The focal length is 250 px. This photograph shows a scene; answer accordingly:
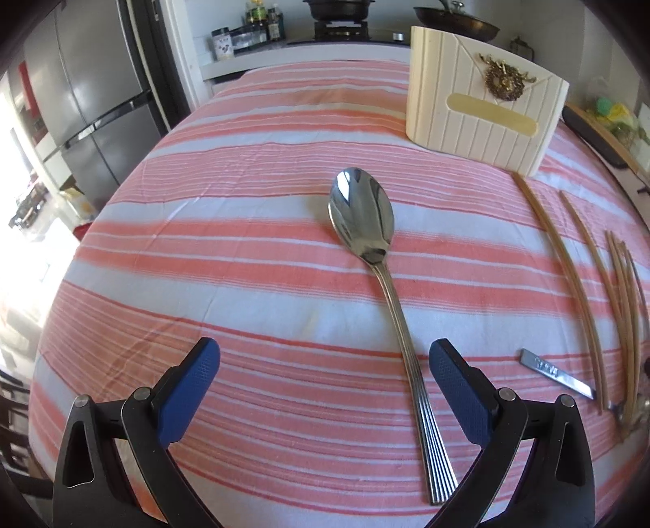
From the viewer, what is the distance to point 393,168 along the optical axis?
192mm

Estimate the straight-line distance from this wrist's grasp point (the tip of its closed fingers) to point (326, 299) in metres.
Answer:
0.019

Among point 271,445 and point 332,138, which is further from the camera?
point 332,138

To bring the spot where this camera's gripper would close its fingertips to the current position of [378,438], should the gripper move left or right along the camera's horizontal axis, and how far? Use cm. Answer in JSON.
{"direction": "right", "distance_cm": 2.5}

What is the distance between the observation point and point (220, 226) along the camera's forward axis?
16.8cm

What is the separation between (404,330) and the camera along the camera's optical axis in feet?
0.387

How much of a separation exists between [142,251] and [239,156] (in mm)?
128

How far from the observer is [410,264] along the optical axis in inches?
5.50

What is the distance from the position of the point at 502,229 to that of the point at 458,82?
13.0 cm

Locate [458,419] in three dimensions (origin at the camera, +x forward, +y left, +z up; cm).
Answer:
(7.2, -5.2, -5.7)

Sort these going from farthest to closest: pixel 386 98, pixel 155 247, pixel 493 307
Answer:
pixel 386 98
pixel 155 247
pixel 493 307

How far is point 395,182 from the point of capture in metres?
0.181

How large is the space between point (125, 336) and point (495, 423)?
197mm

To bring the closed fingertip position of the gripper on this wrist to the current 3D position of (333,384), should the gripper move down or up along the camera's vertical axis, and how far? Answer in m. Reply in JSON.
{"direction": "down", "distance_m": 0.018}

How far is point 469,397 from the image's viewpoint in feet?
0.223

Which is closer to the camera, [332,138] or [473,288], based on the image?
[473,288]

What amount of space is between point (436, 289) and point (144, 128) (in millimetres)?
965

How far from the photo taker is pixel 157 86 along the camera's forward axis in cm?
46.8

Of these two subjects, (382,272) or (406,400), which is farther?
(382,272)

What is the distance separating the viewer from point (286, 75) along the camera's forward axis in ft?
1.338

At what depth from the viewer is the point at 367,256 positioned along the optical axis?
0.140 m

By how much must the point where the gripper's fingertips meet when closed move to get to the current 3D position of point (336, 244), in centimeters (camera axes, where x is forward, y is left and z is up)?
(2.1, -0.9, 5.0)

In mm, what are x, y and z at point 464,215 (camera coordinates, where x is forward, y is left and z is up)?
(159, -103, 39)

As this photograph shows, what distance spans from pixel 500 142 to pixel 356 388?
9.59 inches

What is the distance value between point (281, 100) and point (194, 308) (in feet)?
1.056

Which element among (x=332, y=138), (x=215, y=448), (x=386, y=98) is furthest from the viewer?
(x=386, y=98)

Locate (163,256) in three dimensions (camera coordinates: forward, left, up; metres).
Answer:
(0.157, 0.116, 0.009)
